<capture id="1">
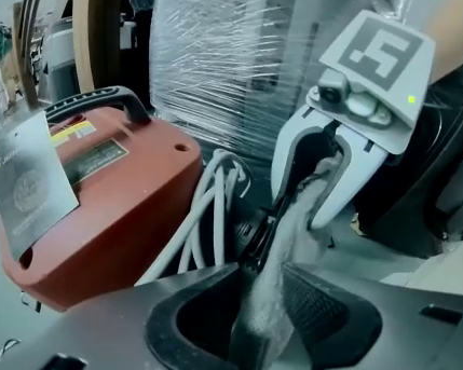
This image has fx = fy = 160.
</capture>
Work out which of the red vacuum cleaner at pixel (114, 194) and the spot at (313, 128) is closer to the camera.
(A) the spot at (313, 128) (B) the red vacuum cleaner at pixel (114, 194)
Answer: B
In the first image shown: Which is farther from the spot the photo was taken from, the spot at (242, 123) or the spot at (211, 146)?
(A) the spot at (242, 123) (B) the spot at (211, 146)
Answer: B
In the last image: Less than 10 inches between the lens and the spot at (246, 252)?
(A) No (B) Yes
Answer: B
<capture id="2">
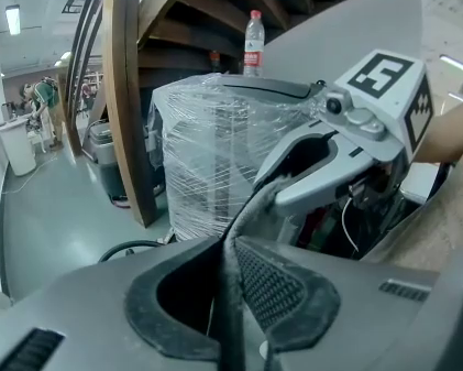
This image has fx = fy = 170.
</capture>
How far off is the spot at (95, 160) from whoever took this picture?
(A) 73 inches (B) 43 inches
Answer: B
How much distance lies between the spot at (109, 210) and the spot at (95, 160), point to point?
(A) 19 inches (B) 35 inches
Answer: A
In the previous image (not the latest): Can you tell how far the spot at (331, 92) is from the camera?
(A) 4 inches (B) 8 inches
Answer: A
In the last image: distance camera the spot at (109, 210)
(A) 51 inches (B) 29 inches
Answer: A
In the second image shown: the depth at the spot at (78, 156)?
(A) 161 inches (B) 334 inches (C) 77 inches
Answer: C
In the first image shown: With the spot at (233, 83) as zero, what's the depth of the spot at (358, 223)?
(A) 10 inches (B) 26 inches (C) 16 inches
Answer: A
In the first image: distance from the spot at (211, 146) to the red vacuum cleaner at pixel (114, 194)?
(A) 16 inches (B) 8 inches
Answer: A
